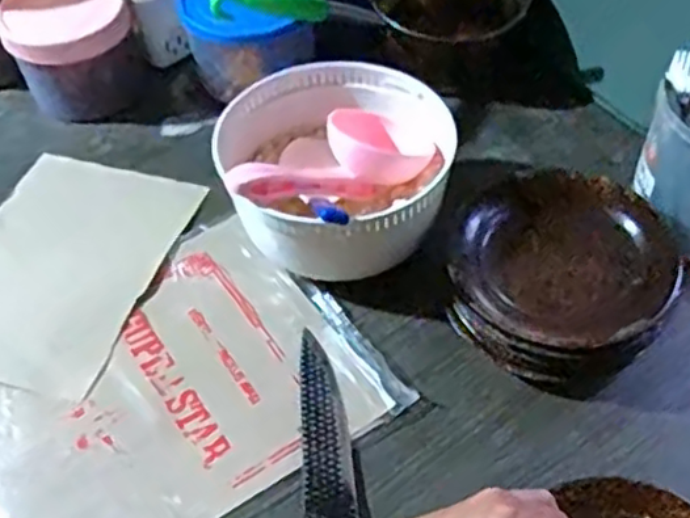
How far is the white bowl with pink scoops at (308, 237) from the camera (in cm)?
70.6
